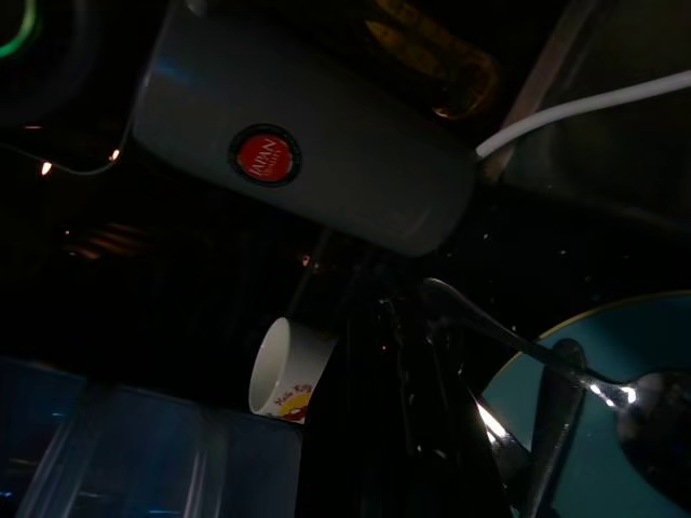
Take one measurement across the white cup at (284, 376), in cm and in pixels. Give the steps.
True size ≈ 7.8 cm
Edge pixels: (269, 416), (305, 327)
Apparent size = √((305 − 269)² + (416 − 327)²) = 96 px
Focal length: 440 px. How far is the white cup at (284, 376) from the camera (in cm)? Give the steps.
Depth = focal length × true size ÷ apparent size = 440 × 7.8 ÷ 96 = 35.8 cm
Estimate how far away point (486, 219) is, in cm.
32.2
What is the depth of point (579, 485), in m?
0.169
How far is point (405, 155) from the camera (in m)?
0.322
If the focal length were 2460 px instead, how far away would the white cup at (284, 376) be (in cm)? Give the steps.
Depth = focal length × true size ÷ apparent size = 2460 × 7.8 ÷ 96 = 199.9 cm
